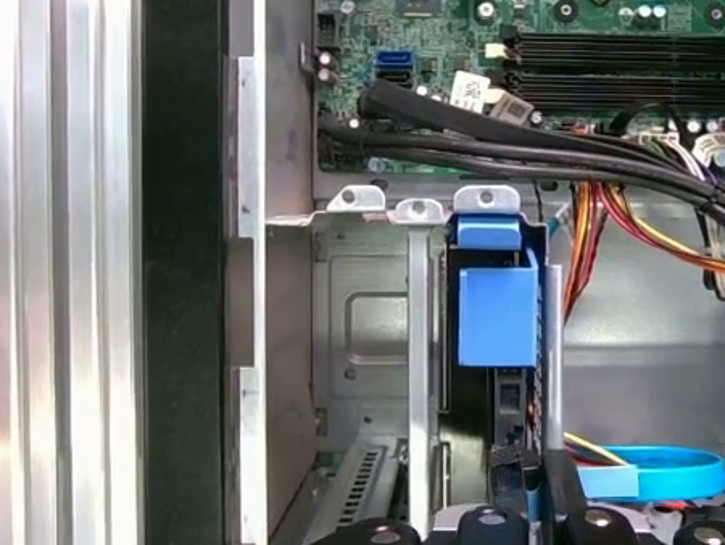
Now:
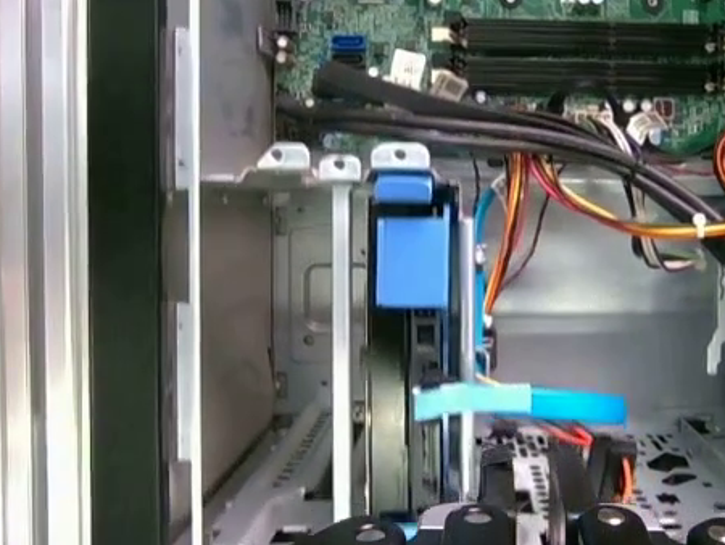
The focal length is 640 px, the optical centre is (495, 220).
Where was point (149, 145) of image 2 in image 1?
[210, 190]
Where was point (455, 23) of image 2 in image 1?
[509, 38]
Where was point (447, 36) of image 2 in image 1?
[501, 52]
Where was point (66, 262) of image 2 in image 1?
[93, 290]
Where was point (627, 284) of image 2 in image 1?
[685, 313]
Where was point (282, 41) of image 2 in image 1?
[325, 58]
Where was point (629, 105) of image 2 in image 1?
[693, 125]
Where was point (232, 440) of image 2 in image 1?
[280, 494]
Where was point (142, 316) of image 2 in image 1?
[202, 384]
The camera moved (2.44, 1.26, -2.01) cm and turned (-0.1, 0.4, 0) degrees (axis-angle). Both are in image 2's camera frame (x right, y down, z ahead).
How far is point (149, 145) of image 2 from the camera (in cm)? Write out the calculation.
Match in image 1: (210, 190)
Lens distortion: small
With the camera's turn undone = (210, 190) rotated by (0.1, -0.4, 0) degrees = (205, 189)
Parallax in x = 205 - 149 = 56 px
Pixels from centre = 205 - 495 = -290 px
Depth = (focal length * move right - pixels from centre * move ahead) / parallax = (640 * 2.44 - (-290) * (-2.01)) / 56 = (1561.6 - 582.9) / 56 = 978.7 / 56 = 17.5 cm
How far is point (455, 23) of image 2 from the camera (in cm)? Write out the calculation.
Match in image 1: (509, 38)
Lens distortion: small
With the camera's turn undone = (509, 38) rotated by (0.1, -0.4, 0) degrees = (505, 37)
Parallax in x = 505 - 455 = 50 px
Pixels from centre = 505 - 495 = 10 px
Depth = (focal length * move right - pixels from centre * move ahead) / parallax = (640 * 2.44 - 10 * (-2.01)) / 50 = (1561.6 - (-20.1)) / 50 = 1581.7 / 50 = 31.6 cm
